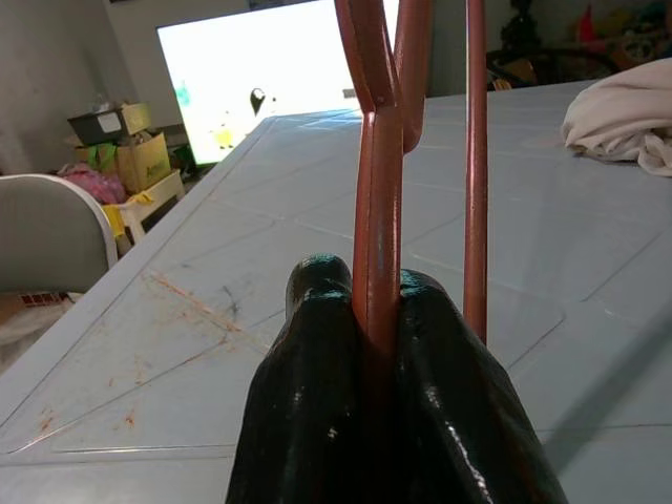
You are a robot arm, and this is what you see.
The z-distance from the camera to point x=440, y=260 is 26.7 centimeters.
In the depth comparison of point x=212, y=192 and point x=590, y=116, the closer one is point x=590, y=116.
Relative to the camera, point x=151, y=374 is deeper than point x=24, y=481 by 4.6 centimeters.
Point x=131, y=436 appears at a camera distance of 17.7 centimeters.
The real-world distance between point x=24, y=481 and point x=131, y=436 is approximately 3.9 centimeters.
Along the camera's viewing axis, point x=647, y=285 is 20.8 centimeters out.
